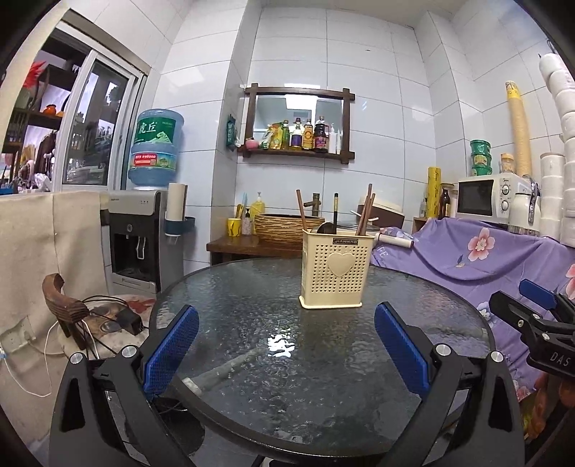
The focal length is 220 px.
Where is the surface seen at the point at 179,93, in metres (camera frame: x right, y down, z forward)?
(-0.638, -0.880, 0.973)

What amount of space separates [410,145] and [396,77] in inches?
23.84

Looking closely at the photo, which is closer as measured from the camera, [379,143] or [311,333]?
[311,333]

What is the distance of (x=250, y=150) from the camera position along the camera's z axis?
4.362ft

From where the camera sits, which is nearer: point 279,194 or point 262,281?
point 262,281

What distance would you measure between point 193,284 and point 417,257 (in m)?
0.928

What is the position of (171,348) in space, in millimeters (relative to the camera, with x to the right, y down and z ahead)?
(-52, 48, 80)

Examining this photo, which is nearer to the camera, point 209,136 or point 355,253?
point 355,253

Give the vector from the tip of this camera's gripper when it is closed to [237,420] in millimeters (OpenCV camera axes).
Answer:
(-49, 141, 30)

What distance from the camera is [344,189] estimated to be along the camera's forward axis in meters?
1.415

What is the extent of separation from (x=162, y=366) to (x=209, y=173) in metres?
1.111

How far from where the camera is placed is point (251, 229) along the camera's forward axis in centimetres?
133.5

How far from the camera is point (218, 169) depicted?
1.109 metres

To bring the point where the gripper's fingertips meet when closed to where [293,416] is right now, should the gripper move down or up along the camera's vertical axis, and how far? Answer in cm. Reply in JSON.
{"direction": "down", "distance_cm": 14.3}

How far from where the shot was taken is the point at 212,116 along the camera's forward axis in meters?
0.995

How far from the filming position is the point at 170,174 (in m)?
0.942

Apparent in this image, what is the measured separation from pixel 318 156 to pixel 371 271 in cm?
91.7

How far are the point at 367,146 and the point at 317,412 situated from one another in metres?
1.537

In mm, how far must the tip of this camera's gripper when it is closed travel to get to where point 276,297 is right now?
367

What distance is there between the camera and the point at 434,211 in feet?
3.960

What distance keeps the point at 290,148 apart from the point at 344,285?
1111mm

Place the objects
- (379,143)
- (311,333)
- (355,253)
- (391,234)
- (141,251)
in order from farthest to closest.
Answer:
(379,143), (391,234), (141,251), (355,253), (311,333)

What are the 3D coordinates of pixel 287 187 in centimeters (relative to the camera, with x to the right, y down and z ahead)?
(0.0, -35.7, 143.1)

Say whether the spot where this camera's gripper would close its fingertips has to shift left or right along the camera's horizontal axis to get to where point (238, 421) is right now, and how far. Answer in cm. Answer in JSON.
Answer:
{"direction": "left", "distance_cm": 4.7}

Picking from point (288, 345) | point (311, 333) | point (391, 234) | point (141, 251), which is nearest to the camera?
point (288, 345)

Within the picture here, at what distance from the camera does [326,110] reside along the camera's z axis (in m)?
1.338

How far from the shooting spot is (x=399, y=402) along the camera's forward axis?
0.178m
